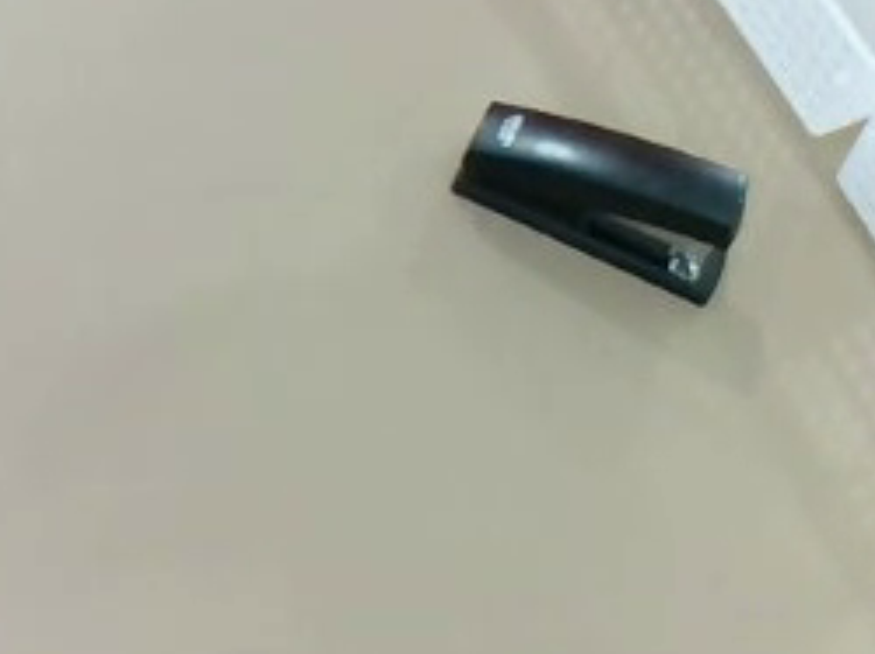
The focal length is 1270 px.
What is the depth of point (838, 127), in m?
0.585
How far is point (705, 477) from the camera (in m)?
0.503
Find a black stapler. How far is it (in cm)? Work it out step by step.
Pixel: (645, 208)
Edge pixels: (474, 140), (731, 242)
Size in the image = √((731 - 474)² + (242 - 140)²) = 277 px
Physical size ≈ 11.0 cm
Depth = focal length × physical size / size in the image = 1270 × 11.0 / 277 = 50.4 cm
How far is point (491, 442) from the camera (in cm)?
49.4
